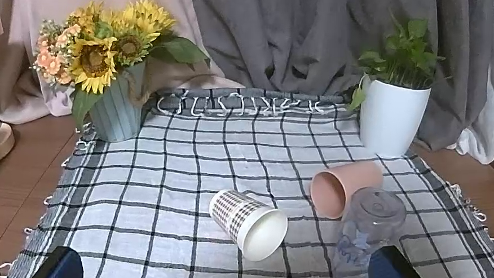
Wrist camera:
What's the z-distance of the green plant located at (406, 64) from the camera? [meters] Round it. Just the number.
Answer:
0.57
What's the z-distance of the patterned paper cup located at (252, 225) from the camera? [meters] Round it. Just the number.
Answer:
0.40
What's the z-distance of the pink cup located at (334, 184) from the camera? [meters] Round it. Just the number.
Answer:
0.51
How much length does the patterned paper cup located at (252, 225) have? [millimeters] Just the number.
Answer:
103
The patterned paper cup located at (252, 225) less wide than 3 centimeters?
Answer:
Nope.
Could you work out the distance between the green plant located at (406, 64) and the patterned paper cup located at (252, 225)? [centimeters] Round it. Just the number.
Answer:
43
